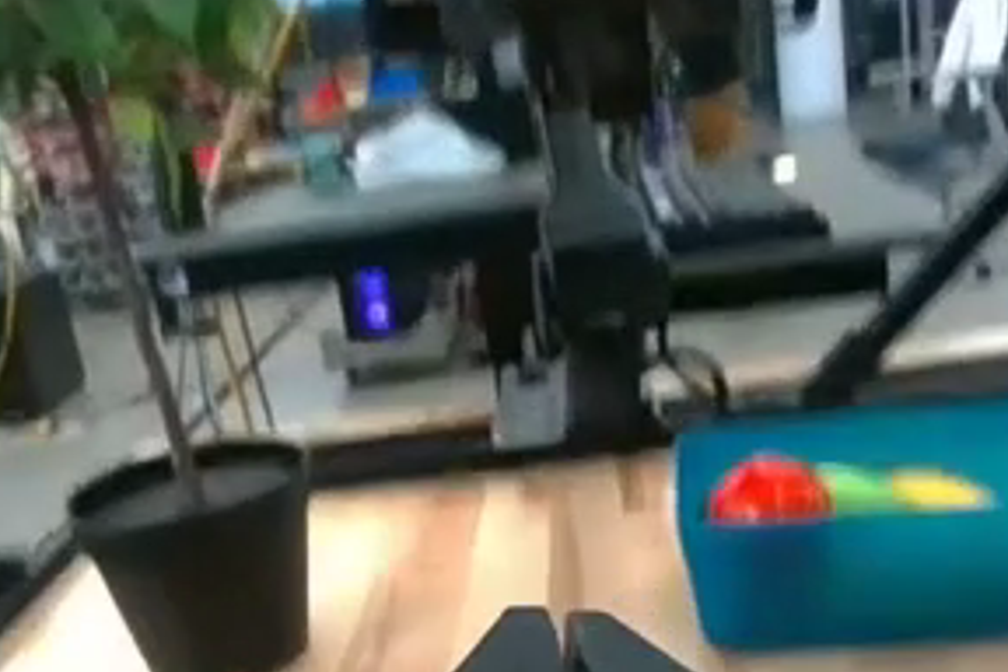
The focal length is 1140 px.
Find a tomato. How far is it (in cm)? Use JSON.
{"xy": [775, 488], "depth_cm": 53.8}
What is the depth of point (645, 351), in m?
0.831
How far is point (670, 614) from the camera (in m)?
0.586
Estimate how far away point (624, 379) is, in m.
0.825
